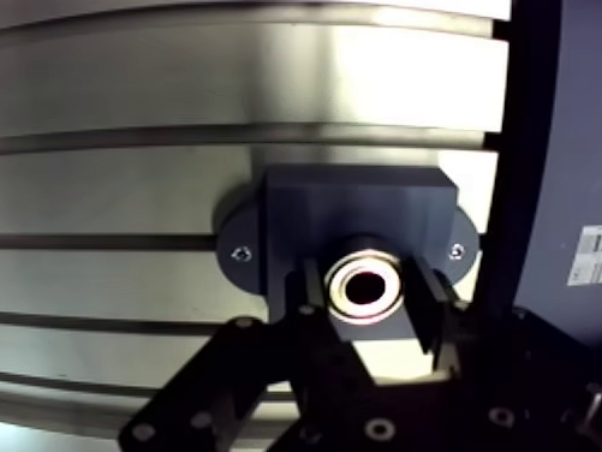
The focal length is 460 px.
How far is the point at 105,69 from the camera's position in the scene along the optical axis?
16.8cm

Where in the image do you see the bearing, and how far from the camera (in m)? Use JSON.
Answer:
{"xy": [367, 286], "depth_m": 0.180}

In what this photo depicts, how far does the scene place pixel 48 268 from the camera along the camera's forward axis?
0.678ft

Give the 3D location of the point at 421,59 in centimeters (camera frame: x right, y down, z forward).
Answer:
(4.9, -6.7, 17.3)

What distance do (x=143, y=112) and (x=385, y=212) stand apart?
10.5 cm

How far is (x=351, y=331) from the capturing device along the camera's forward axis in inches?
7.65

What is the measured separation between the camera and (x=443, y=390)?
0.335 ft

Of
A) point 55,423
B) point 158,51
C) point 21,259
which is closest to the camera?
point 158,51

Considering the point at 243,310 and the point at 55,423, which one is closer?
the point at 243,310

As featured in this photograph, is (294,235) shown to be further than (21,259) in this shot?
No

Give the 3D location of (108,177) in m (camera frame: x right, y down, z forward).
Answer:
(-0.084, -0.021, 0.188)

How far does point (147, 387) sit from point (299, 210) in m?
0.150

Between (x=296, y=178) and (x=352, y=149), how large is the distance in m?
0.030

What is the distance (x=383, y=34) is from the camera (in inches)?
6.64

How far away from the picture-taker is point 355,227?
0.176m

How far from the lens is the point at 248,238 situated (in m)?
0.193

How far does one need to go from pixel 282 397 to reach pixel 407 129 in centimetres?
16.4

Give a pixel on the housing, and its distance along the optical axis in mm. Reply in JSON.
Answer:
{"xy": [355, 198], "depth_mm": 172}

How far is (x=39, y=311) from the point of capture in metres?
0.218
